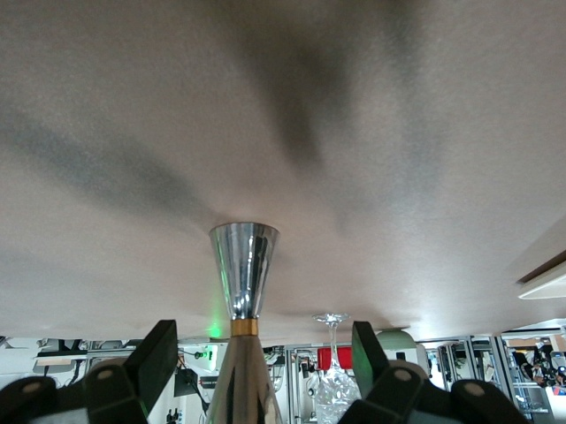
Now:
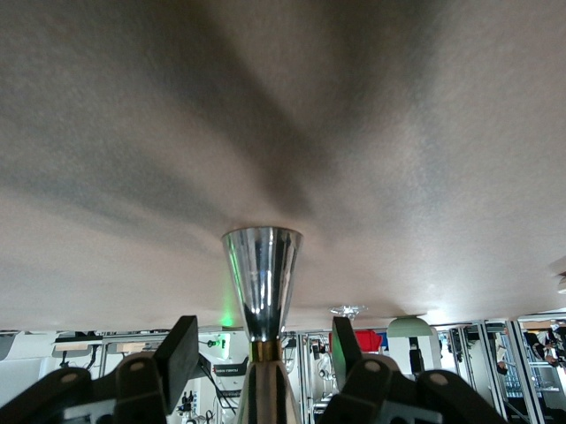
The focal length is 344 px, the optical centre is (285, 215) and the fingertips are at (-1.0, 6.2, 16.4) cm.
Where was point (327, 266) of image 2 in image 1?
[306, 266]
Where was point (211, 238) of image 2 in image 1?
[200, 232]
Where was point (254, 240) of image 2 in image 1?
[237, 233]
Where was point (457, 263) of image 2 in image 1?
[436, 266]
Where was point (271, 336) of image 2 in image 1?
[249, 314]
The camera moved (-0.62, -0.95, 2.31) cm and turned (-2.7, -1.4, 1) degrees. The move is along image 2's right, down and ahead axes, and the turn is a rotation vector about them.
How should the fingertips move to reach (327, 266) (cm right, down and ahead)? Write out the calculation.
Same point in image 1: (306, 266)
Lens distortion: small
With the camera's turn undone = (306, 266) rotated by (2.7, 1.4, -1) degrees = (315, 249)
Parallax in y = 249 - 266 = -17 px
Pixels from centre = 249 - 215 = 34 px
Depth = (focal length * move down - pixels from centre * move ahead) / parallax = (344 * (-0.95) - 34 * 2.31) / (-17) = (-326.8 - 78.54) / (-17) = -405.34 / (-17) = 23.8 cm
Right of the camera = (x - centre x) * depth / focal length = (327 - 285) * 23.8 / 344 = 2.9 cm
Down from the camera = (y - centre y) * depth / focal length = (266 - 215) * 23.8 / 344 = 3.5 cm
From the fingertips = (right, down, depth) - fingertips = (2.9, 3.5, 23.8) - (-1.0, 6.2, 16.4) = (3.9, -2.7, 7.4) cm
If I closed now, would that point be between the fingertips? no
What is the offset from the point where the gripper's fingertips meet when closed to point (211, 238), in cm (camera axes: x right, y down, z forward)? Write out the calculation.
Same point in image 1: (200, 232)
Lens distortion: small
With the camera's turn undone = (200, 232) rotated by (2.7, 1.4, -1) degrees = (209, 217)
Parallax in y = 217 - 238 = -21 px
Pixels from centre = 217 - 215 = 2 px
Depth = (focal length * move down - pixels from centre * move ahead) / parallax = (344 * (-0.95) - 2 * 2.31) / (-21) = (-326.8 - 4.62) / (-21) = -331.42 / (-21) = 15.8 cm
Right of the camera = (x - centre x) * depth / focal length = (211 - 285) * 15.8 / 344 = -3.4 cm
Down from the camera = (y - centre y) * depth / focal length = (238 - 215) * 15.8 / 344 = 1.1 cm
From the fingertips = (right, down, depth) - fingertips = (-3.4, 1.1, 15.8) - (-1.0, 6.2, 16.4) = (-2.4, -5.1, -0.6) cm
If I closed now, would that point be between the fingertips? no
